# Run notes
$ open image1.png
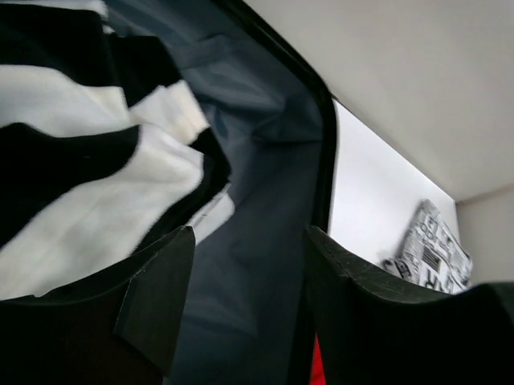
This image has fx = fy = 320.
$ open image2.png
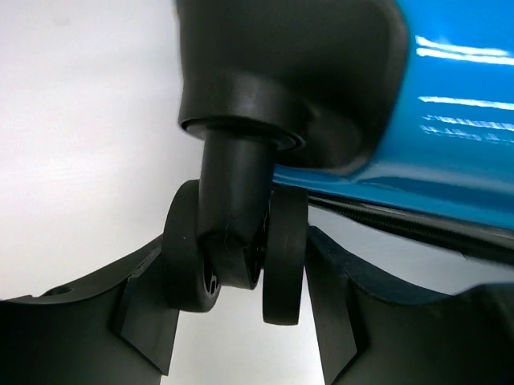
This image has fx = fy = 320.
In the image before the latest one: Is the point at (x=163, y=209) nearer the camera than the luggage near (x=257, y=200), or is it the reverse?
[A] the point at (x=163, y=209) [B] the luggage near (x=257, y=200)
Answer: [A] the point at (x=163, y=209)
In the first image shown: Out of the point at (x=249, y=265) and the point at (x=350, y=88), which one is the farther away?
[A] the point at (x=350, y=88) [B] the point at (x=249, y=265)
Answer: [A] the point at (x=350, y=88)
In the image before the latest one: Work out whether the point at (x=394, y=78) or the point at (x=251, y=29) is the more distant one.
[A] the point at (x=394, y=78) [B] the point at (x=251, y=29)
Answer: [A] the point at (x=394, y=78)
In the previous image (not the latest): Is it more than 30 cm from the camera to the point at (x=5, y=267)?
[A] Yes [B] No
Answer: [B] No
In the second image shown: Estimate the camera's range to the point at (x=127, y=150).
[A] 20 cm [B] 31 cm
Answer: [B] 31 cm
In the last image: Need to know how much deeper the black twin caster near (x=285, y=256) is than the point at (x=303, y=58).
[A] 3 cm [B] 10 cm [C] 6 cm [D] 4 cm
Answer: [A] 3 cm
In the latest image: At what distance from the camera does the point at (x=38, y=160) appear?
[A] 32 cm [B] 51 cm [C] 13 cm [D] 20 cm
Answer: [A] 32 cm
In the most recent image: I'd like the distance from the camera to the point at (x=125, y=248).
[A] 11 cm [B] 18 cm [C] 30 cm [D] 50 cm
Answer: [C] 30 cm
